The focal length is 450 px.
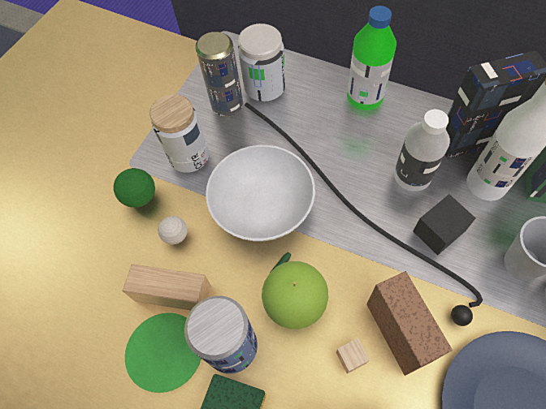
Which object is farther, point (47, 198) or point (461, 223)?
point (47, 198)

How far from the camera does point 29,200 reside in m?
0.696

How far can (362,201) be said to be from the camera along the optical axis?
2.168 ft

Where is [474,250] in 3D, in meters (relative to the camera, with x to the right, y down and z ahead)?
(0.282, 0.064, 0.616)

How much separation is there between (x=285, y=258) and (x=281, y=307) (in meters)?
0.101

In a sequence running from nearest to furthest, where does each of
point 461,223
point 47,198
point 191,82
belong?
point 461,223 → point 47,198 → point 191,82

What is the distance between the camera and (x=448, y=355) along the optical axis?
0.556 meters

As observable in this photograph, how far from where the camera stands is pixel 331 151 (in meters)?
0.704

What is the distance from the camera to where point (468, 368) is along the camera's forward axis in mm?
537

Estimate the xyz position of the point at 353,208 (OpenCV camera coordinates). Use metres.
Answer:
(0.116, 0.005, 0.650)

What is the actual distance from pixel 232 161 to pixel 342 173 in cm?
16.7

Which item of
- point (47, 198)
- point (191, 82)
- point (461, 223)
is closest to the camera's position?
point (461, 223)

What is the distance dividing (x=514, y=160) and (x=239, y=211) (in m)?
0.375

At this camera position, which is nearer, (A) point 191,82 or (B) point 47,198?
(B) point 47,198

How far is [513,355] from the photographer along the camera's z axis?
21.35 inches

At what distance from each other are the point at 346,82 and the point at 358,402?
0.504 meters

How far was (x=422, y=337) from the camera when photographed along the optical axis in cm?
48.4

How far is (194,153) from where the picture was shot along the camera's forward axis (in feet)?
2.166

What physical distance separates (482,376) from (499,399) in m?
0.031

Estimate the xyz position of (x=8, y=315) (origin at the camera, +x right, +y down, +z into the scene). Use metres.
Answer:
(-0.348, 0.146, 0.616)

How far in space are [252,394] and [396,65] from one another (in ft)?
2.695

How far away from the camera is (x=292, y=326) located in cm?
54.0
